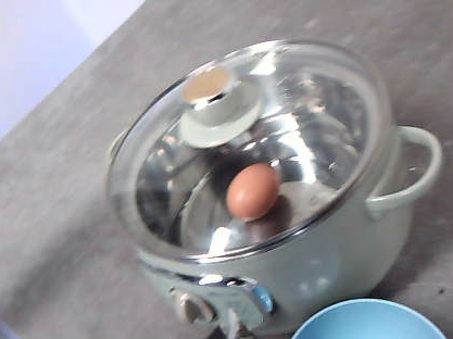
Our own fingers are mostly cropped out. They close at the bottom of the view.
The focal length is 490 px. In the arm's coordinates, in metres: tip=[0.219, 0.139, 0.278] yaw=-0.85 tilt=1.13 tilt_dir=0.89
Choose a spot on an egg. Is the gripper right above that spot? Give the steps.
Egg: pixel (253, 188)
Going straight down, the gripper lands: below the picture
Gap right in the picture ≈ -0.038 m
Gap up in the picture ≈ 0.253 m
Picture right, in the arm's axes = (cos(yaw), sin(yaw)) = (cos(-0.85), sin(-0.85)) = (0.660, -0.751)
Picture up, in the arm's axes = (-sin(yaw), cos(yaw)) = (0.751, 0.660)
Move = gap right · picture right + gap up · picture up = -0.038 · (0.660, -0.751) + 0.253 · (0.751, 0.660) = (0.165, 0.196) m
New position = tip + move = (0.219, 0.139) + (0.165, 0.196) = (0.384, 0.335) m
Length of the move = √(0.165² + 0.196²) = 0.256 m
Lined up (within 0.02 m)? 0.256 ≥ 0.02, so no
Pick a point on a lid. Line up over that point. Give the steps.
Lid: pixel (300, 108)
Going straight down, the gripper lands: below the picture
Gap right in the picture ≈ 0.014 m
Gap up in the picture ≈ 0.324 m
Picture right, in the arm's axes = (cos(yaw), sin(yaw)) = (cos(-0.85), sin(-0.85)) = (0.660, -0.751)
Picture up, in the arm's axes = (-sin(yaw), cos(yaw)) = (0.751, 0.660)
Move = gap right · picture right + gap up · picture up = 0.014 · (0.660, -0.751) + 0.324 · (0.751, 0.660) = (0.253, 0.203) m
New position = tip + move = (0.219, 0.139) + (0.253, 0.203) = (0.472, 0.342) m
Length of the move = √(0.253² + 0.203²) = 0.324 m
Lined up before moving (within 0.02 m)? 0.324 ≥ 0.02, so no
